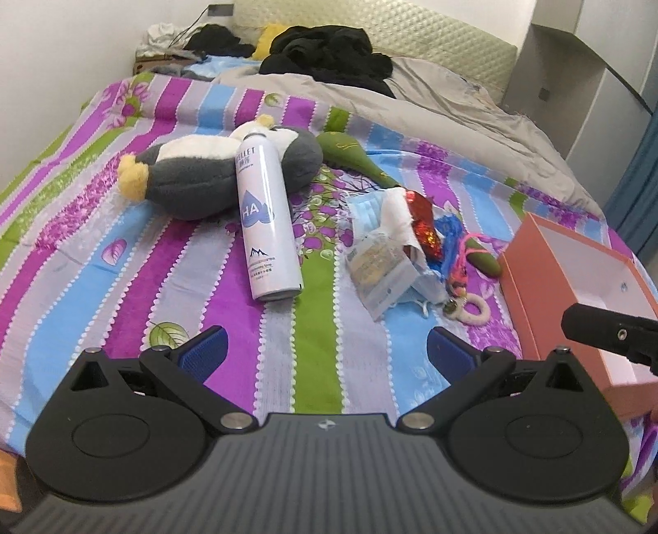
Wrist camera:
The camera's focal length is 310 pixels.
<question>0.2 meters — is the spot at pixel (x=91, y=208) closer than that to the camera? Write 1 for yes and 0 for no.</question>
<answer>0</answer>
<question>How much distance separates the camera from the spot at pixel (x=543, y=370)?</question>
<answer>0.068 meters</answer>
<question>Estimate the distance from the camera to the spot at pixel (x=369, y=163).</question>
<answer>0.596 meters</answer>
<question>Camera-wise, the spot at pixel (x=136, y=369) or the spot at pixel (x=114, y=310), which is closer?</question>
<answer>the spot at pixel (x=136, y=369)</answer>
